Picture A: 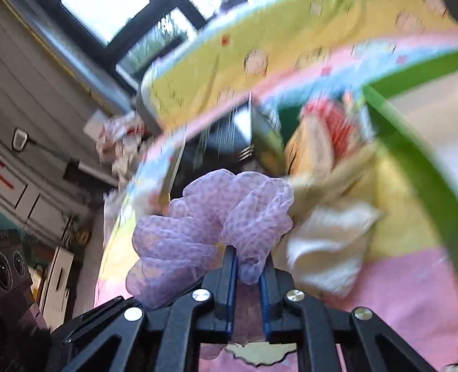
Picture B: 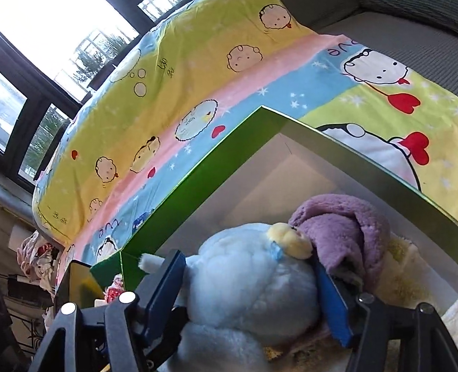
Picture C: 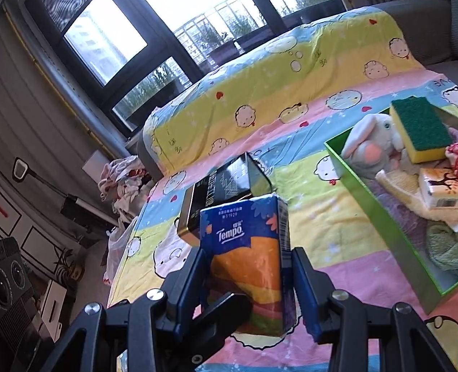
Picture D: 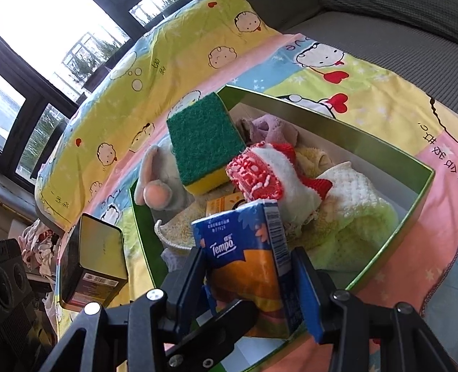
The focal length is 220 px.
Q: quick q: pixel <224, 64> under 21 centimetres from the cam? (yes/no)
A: no
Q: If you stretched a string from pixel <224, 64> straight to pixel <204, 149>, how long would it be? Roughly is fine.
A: 43 centimetres
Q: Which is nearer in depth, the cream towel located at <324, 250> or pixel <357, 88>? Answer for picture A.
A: the cream towel located at <324, 250>
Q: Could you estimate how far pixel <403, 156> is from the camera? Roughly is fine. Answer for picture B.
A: 15 centimetres
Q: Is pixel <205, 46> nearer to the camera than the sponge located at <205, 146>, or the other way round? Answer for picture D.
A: the sponge located at <205, 146>
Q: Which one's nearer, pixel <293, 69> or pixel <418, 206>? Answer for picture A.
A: pixel <418, 206>
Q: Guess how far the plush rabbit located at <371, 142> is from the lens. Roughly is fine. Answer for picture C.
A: 24 centimetres
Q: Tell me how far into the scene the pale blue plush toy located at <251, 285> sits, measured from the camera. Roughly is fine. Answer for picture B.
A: 8 centimetres
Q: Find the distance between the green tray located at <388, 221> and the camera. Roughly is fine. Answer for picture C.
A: 17 centimetres
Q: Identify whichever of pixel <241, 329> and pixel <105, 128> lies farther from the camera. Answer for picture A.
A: pixel <105, 128>
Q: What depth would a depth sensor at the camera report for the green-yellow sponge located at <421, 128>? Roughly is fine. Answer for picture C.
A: 18 centimetres
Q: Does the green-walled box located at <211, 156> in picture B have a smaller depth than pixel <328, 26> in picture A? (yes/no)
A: yes
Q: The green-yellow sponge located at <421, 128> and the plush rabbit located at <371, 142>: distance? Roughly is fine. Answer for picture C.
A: 7 centimetres
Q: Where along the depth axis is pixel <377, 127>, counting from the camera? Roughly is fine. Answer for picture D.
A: 20 centimetres
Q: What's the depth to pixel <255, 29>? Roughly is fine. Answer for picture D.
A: 49 centimetres
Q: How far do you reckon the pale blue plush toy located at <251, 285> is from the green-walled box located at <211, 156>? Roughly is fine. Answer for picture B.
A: 13 centimetres
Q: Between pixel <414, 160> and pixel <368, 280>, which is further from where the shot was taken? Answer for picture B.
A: pixel <414, 160>
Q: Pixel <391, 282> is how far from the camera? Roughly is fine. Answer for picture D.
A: 13 centimetres
